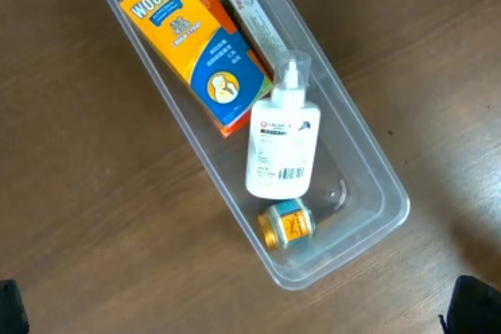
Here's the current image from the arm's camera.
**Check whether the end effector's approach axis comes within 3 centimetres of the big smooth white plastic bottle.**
Nope

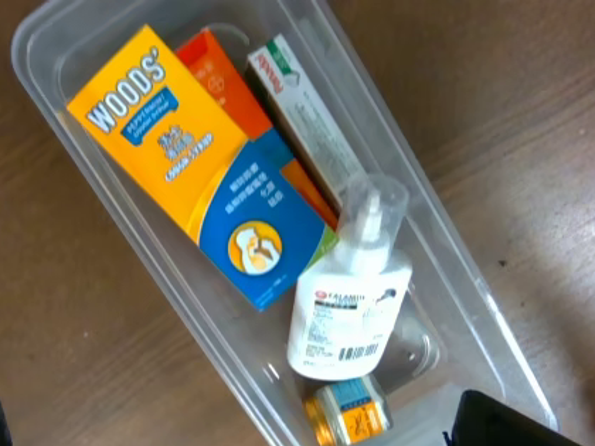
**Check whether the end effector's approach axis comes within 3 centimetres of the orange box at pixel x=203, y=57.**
Nope

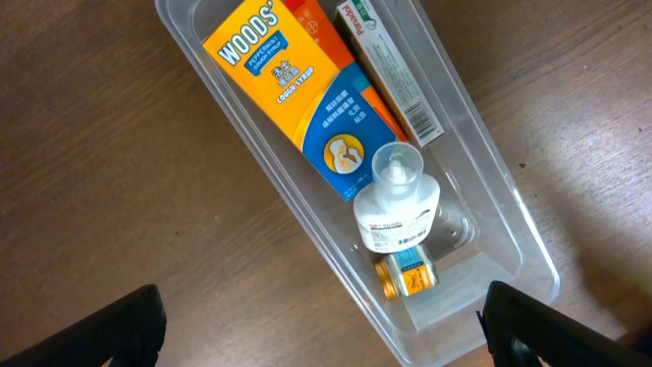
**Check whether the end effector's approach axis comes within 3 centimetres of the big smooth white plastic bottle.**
Nope

